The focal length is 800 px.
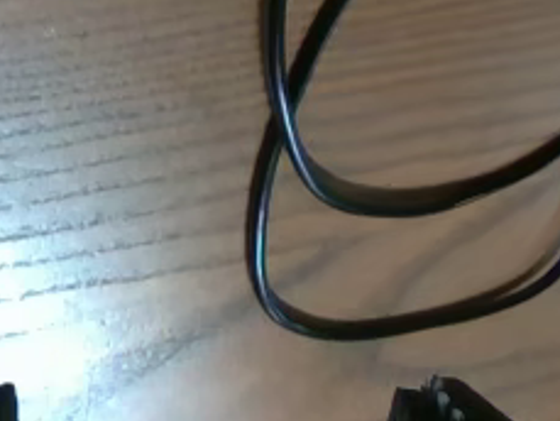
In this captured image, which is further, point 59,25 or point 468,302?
point 468,302

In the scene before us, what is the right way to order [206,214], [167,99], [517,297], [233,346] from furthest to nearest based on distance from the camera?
[517,297] > [233,346] > [206,214] > [167,99]

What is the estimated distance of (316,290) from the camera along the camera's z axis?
0.788 feet

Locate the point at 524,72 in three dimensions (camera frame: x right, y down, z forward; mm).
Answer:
(73, -42, 244)

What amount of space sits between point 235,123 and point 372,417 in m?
0.12

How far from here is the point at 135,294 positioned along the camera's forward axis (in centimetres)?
21.0

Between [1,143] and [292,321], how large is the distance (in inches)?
4.08

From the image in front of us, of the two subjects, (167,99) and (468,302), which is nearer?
(167,99)

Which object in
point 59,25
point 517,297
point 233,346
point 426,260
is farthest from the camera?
point 517,297

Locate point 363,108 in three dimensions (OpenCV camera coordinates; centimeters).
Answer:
(2.2, -2.8, 22.0)

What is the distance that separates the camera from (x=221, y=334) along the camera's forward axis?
0.756ft

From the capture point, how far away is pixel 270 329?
0.782 feet

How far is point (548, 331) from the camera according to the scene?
30.5cm

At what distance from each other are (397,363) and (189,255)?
0.308 ft

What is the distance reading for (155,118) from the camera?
0.19m

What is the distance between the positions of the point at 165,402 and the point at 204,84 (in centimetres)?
9.5

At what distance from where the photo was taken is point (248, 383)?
24.3cm

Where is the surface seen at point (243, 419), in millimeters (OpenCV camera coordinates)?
(-12, 63, 249)

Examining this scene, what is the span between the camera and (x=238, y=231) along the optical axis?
21.8 centimetres

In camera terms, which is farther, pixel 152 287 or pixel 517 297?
pixel 517 297

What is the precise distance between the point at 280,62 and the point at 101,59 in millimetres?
45

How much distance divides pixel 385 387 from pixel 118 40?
0.15m

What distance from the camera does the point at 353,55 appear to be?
211mm
